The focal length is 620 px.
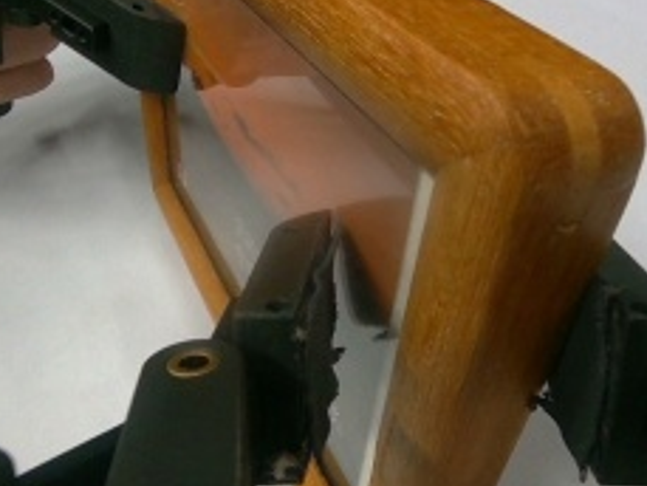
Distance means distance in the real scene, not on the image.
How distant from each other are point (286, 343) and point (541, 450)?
10.4 cm

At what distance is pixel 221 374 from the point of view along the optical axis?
0.07m

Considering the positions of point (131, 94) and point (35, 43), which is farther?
point (131, 94)

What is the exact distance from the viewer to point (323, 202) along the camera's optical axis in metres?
0.09

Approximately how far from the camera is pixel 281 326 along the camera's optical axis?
7.1 centimetres

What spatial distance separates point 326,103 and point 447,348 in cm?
3.7

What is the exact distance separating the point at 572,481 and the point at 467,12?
11.8cm

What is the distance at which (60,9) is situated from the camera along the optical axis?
17.4cm

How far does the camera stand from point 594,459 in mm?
76

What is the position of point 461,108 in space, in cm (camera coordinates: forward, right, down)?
(5.8, 1.3, -1.3)

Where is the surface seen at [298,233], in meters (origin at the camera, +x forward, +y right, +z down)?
(0.089, -0.003, -0.001)

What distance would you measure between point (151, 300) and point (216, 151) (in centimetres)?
7.4

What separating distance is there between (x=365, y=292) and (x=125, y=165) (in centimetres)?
21.6

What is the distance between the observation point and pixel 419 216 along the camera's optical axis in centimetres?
6.7

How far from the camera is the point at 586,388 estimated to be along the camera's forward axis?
0.248 feet

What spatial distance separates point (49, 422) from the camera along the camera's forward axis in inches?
7.74

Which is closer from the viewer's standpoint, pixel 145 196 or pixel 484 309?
pixel 484 309

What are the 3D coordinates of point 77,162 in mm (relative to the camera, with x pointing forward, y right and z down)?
(287, -110, -37)

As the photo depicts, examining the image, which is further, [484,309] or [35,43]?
[35,43]

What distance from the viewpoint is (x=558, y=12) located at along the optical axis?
0.863ft

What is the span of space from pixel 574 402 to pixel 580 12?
0.759ft

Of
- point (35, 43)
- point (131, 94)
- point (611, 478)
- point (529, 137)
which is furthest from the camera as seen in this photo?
point (131, 94)

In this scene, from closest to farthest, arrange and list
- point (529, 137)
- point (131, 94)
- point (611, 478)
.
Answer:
1. point (529, 137)
2. point (611, 478)
3. point (131, 94)
